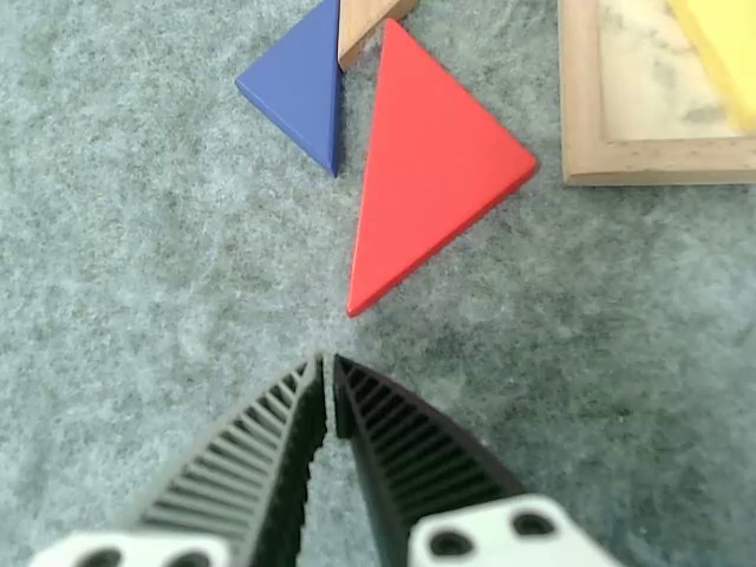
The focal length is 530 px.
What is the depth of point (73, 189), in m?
0.183
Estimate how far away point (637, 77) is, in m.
0.157
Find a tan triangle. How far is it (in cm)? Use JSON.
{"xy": [360, 26], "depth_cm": 16.9}
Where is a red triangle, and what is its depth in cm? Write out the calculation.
Location: (444, 162)
Edges: (366, 167), (516, 187)
Size in the image = √((516 - 366)² + (187 - 167)²) = 151 px
Physical size ≈ 4.3 cm
Depth = focal length × physical size / size in the image = 530 × 4.3 / 151 = 15.1 cm
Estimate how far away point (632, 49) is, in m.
0.159
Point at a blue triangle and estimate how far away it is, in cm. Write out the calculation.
Location: (292, 83)
Edges: (239, 88), (339, 88)
Size in the image = 339 - 239 = 100 px
Physical size ≈ 3.3 cm
Depth = focal length × physical size / size in the image = 530 × 3.3 / 100 = 17.5 cm
